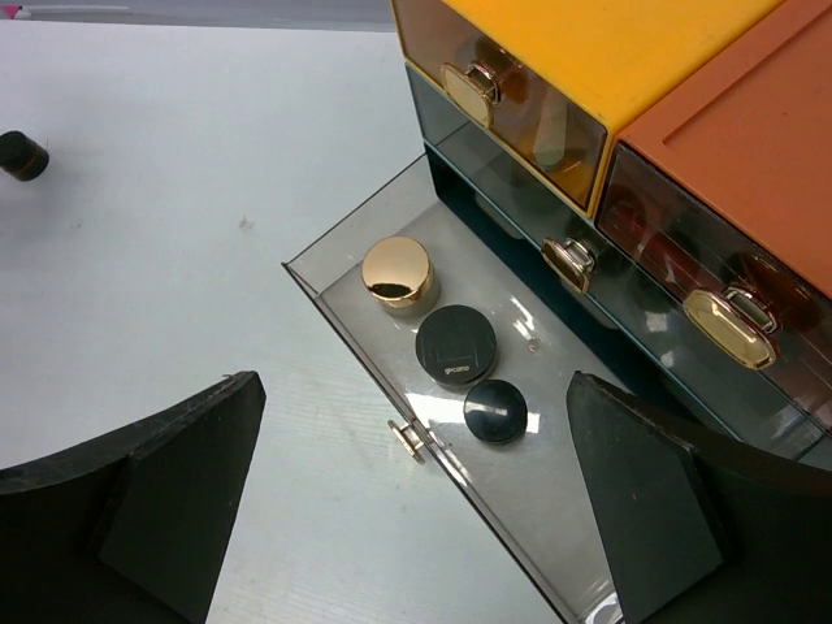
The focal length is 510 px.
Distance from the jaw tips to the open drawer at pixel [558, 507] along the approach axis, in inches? about 2.1 inches
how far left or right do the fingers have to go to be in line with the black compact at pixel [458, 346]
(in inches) right by 1.4 inches
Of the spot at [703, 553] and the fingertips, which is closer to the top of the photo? the fingertips
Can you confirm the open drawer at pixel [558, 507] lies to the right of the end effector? yes
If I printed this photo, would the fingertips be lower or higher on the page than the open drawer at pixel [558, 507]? higher
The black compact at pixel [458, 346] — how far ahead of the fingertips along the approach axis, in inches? about 6.0 inches
